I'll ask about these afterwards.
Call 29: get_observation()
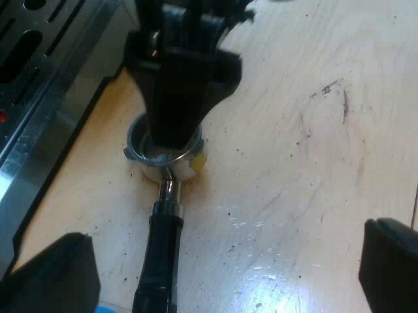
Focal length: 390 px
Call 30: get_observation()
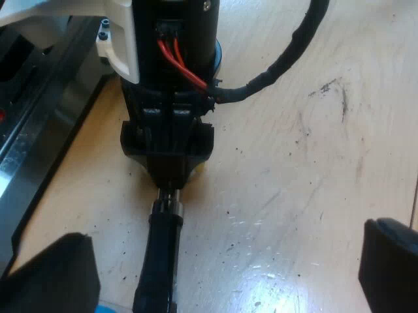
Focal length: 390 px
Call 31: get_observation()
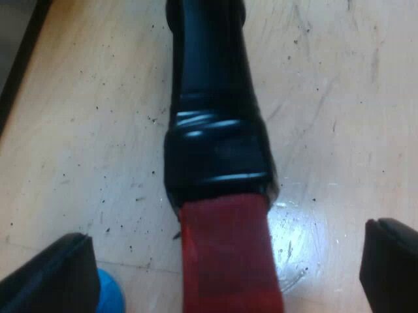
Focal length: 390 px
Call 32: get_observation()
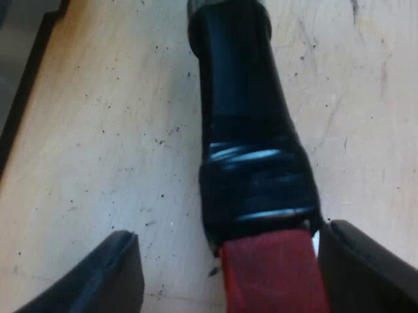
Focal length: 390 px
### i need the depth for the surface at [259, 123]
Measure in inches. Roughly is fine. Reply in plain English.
It's roughly 4 in from the lens.

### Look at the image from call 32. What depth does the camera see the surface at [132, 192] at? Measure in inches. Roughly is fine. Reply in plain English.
The surface at [132, 192] sits about 10 in away.

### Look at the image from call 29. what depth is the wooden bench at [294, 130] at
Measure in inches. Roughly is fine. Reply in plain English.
Its depth is about 14 in.

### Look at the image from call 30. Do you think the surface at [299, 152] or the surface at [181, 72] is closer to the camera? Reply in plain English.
Going with the surface at [181, 72].

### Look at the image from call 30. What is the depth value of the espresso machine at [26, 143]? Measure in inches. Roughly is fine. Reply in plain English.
Depth: 11 in.

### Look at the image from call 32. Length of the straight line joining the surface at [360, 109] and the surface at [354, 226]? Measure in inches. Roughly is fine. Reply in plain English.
Approximately 3 in.

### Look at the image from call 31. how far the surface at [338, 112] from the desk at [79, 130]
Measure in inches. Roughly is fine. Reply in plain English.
I'd say 7 in.

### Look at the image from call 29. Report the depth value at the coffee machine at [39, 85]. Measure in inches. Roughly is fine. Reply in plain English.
It's 12 in away.

